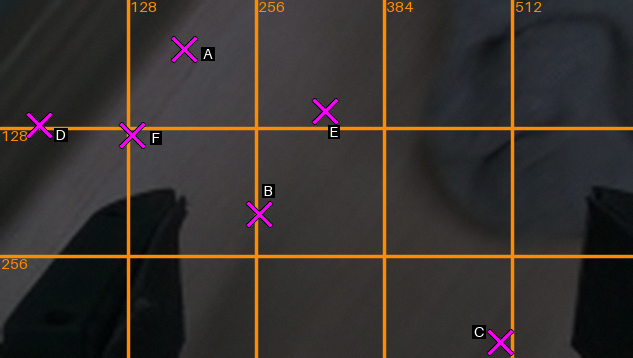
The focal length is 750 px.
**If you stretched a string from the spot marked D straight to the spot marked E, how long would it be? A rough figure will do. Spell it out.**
Six centimetres

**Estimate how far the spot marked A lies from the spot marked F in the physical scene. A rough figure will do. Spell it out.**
Two centimetres

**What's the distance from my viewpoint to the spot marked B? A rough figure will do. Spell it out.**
Fifteen centimetres

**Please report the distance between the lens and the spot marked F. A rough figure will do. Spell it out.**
Fifteen centimetres

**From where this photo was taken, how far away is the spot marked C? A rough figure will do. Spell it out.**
Sixteen centimetres

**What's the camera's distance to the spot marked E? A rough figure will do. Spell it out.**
Sixteen centimetres

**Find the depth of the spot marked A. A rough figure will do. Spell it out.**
Sixteen centimetres

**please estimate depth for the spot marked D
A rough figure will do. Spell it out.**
Fifteen centimetres

